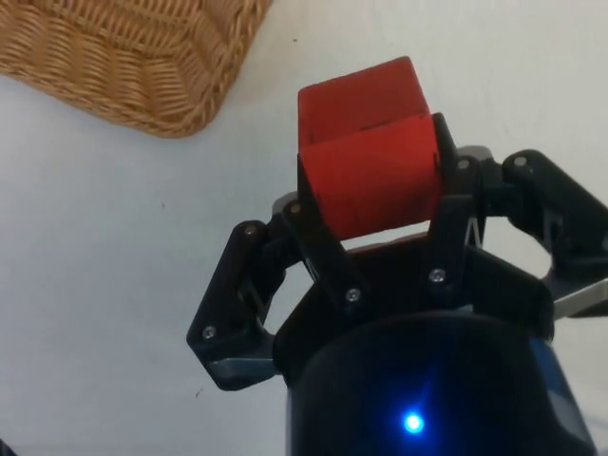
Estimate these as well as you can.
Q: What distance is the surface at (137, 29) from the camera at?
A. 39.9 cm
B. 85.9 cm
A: A.
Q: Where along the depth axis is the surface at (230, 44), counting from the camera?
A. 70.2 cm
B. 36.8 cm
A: B.
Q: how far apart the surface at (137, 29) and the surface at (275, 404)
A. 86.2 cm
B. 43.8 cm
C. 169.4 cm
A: B.
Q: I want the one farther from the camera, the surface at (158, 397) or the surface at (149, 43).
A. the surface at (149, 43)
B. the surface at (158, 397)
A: B.
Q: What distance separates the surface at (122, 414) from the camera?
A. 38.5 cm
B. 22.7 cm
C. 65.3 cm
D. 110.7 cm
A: C.
